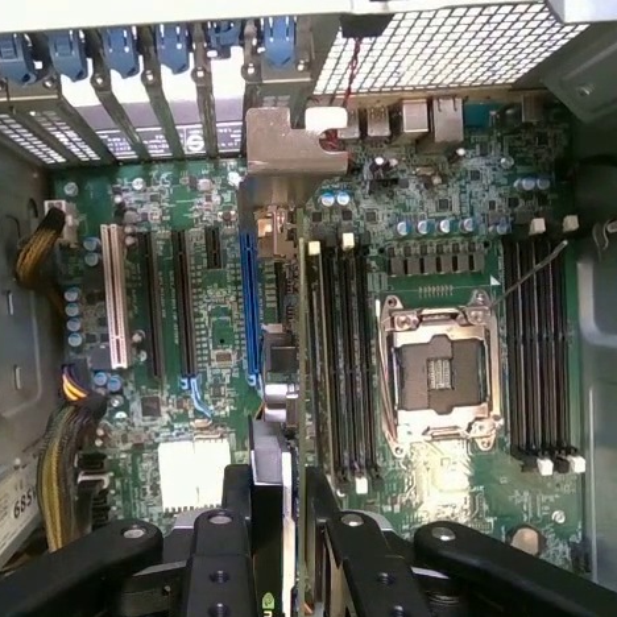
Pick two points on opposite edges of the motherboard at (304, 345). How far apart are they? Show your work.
Physical size ≈ 31.9 cm
Opposite edges: (64, 355), (574, 334)
Size in the image = √((574 − 64)² + (355 − 334)²) = 510 px
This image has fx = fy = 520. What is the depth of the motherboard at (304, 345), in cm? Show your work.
Depth = focal length × physical size ÷ size in the image = 520 × 31.9 ÷ 510 = 32.5 cm
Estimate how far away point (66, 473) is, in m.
0.24
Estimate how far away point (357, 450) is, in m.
0.33
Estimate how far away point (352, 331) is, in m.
0.32
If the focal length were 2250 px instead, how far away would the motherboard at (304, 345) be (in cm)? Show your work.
Depth = focal length × physical size ÷ size in the image = 2250 × 31.9 ÷ 510 = 140.7 cm
